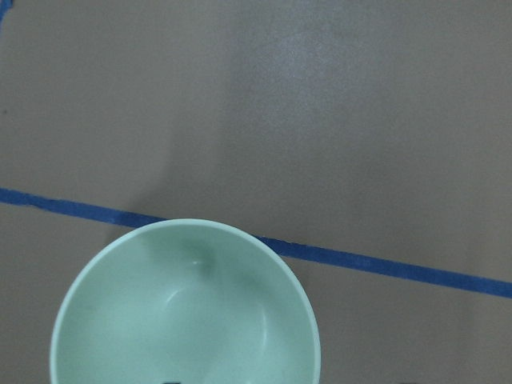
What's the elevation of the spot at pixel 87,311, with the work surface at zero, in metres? It's 0.04 meters up.
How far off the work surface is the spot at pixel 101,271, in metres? It's 0.05 meters up.
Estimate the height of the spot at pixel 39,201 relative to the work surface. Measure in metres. It's 0.00 meters up.
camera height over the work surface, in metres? It's 0.24 meters up.
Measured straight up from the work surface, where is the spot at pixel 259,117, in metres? Its height is 0.00 meters.
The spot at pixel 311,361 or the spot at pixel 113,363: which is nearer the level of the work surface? The spot at pixel 113,363 is lower.
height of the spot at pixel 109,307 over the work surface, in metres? It's 0.03 meters up.
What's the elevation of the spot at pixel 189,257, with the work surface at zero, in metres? Its height is 0.02 meters.
